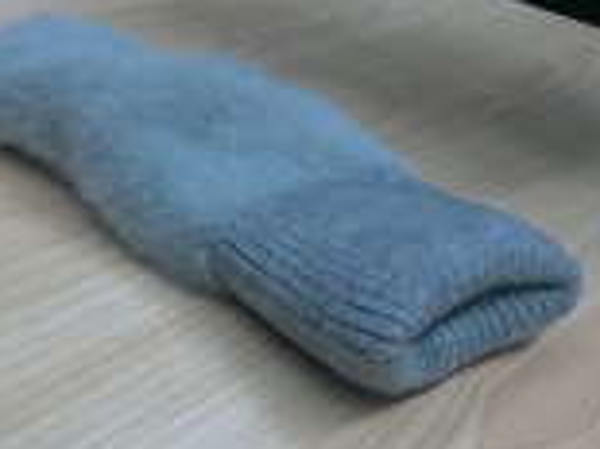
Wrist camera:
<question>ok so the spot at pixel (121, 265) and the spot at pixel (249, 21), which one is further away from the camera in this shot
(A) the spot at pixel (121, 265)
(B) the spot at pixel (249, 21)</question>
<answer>B</answer>
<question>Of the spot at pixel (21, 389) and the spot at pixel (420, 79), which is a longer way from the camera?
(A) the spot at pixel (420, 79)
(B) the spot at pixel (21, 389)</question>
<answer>A</answer>
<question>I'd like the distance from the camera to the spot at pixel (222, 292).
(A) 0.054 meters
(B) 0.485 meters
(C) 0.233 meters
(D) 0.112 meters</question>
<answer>C</answer>
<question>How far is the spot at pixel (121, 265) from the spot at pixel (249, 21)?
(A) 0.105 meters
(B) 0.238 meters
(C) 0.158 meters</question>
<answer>B</answer>
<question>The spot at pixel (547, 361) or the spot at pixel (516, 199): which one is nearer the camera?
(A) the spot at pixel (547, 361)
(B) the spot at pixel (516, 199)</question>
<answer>A</answer>
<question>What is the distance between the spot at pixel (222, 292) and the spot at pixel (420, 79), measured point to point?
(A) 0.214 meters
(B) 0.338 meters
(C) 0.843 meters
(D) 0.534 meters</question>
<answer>A</answer>
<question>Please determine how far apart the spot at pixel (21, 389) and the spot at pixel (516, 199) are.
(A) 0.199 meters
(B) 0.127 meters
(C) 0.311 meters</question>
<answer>A</answer>
